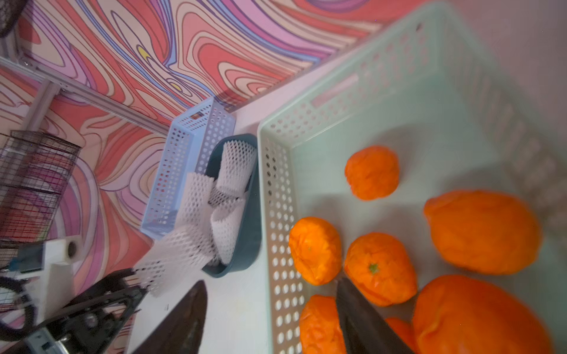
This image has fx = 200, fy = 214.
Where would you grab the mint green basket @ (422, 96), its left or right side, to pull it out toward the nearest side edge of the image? right
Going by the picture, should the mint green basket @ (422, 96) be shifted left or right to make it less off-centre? left
